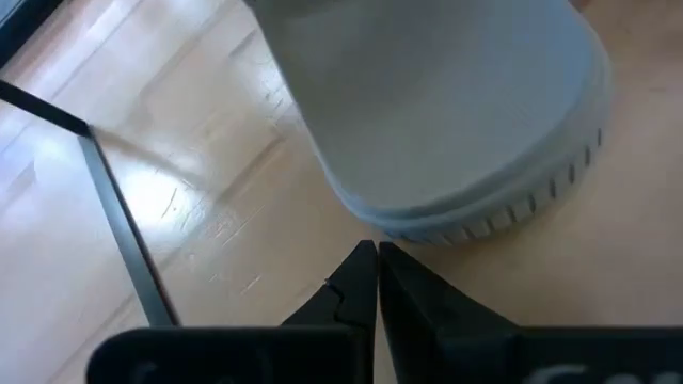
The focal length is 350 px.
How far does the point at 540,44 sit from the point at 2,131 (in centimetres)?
38.7

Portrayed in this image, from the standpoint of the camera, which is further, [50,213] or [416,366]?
[50,213]

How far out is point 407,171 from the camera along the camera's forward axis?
9.4 cm

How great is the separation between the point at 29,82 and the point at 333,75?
1.072 feet

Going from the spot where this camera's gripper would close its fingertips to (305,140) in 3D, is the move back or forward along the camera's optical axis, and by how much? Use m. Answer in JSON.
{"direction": "forward", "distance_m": 0.033}

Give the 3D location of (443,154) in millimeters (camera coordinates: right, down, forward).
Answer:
(26, -11, 91)

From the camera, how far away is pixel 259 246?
0.133m

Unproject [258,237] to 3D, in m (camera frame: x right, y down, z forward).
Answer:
(-0.034, 0.016, 0.135)

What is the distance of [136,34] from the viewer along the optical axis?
0.799 ft

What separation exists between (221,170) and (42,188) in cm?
15.5

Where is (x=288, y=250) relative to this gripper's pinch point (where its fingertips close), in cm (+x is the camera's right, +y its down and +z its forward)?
(-3.1, 0.1, 1.8)

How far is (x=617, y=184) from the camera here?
0.091 metres

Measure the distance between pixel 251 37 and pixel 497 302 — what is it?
171 mm

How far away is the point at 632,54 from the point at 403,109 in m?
0.069

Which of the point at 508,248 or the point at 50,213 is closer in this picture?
the point at 508,248

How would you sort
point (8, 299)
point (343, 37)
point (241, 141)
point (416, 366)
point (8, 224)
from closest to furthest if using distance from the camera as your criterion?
point (416, 366) → point (343, 37) → point (241, 141) → point (8, 299) → point (8, 224)

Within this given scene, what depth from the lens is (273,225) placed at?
0.440 feet

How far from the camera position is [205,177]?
16.0 centimetres

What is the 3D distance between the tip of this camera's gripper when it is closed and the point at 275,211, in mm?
47

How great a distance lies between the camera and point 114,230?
0.577 ft

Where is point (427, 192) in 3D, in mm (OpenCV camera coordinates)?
(21, -1, 89)

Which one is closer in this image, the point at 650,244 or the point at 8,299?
the point at 650,244

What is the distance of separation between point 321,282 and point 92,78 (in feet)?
0.813

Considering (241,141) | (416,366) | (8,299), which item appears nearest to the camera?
(416,366)

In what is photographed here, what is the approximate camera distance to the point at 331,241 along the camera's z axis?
0.396ft

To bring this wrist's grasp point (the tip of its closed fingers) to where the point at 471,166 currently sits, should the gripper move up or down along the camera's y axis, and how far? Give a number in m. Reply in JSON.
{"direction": "up", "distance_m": 0.026}

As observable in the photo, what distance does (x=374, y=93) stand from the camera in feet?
0.362
